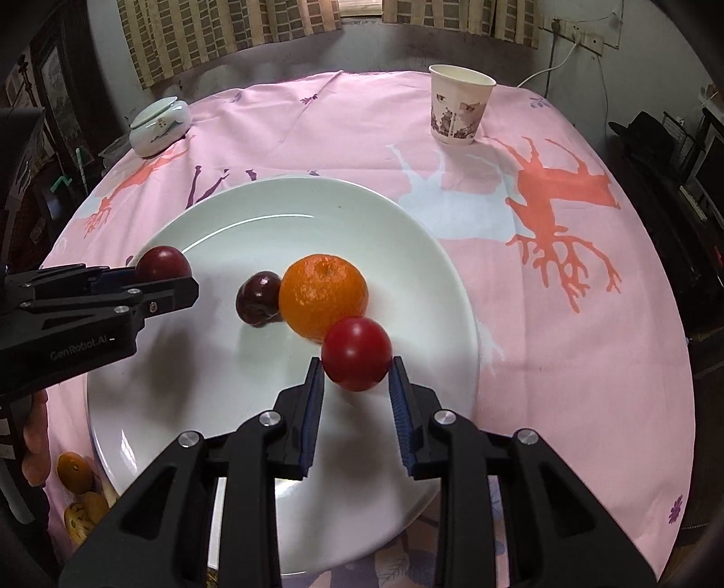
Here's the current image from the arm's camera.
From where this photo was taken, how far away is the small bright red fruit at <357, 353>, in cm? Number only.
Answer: 10.7
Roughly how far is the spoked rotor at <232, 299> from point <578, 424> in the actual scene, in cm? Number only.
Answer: Spoked rotor not found.
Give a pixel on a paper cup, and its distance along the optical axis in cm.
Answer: <457, 108>, 22.2 centimeters
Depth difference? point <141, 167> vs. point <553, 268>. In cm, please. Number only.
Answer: 19.0
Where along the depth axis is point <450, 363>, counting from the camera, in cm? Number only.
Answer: 12.5
